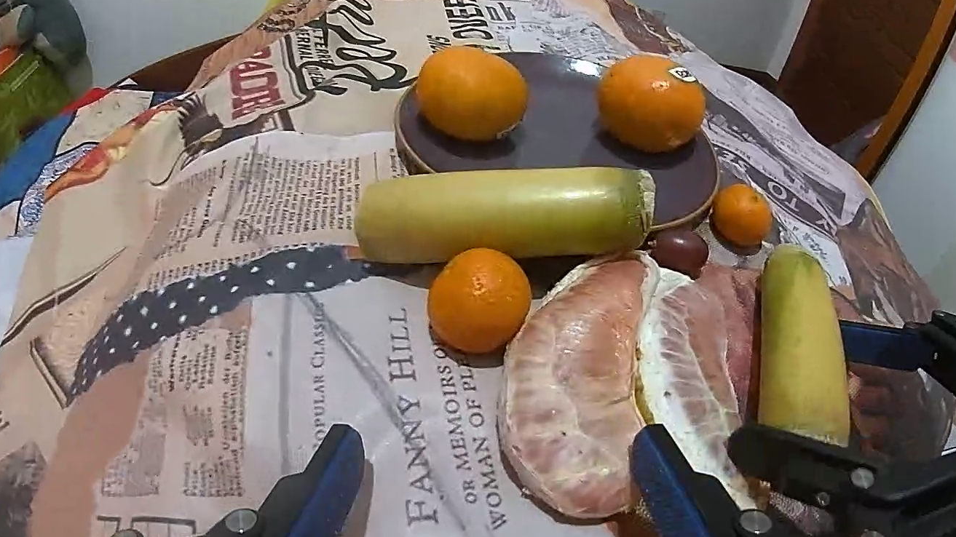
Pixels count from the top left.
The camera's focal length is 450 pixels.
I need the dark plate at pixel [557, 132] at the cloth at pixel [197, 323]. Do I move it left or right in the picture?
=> left
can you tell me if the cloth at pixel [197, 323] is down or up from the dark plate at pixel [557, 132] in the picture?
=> down
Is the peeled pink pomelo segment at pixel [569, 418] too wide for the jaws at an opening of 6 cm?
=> No
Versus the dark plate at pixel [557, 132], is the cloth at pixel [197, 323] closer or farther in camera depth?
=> closer
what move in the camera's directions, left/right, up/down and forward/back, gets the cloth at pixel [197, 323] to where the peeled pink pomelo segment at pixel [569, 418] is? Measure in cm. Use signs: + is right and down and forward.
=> 14.0, 2.7, -2.2
